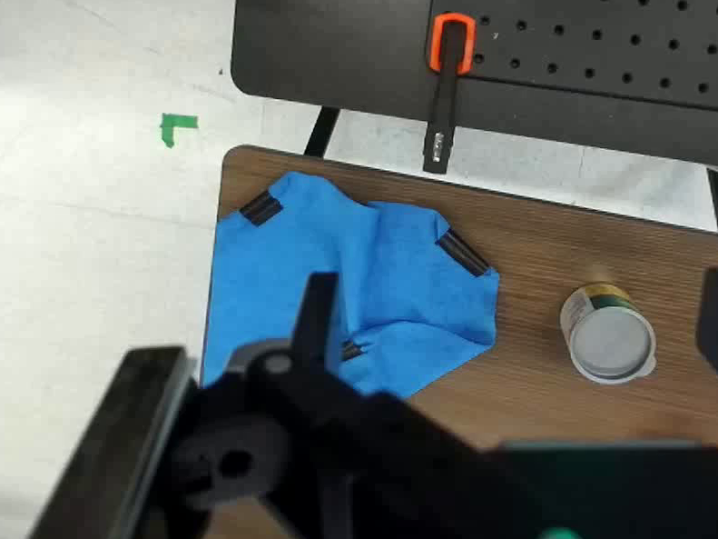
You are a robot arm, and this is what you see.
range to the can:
20 inches
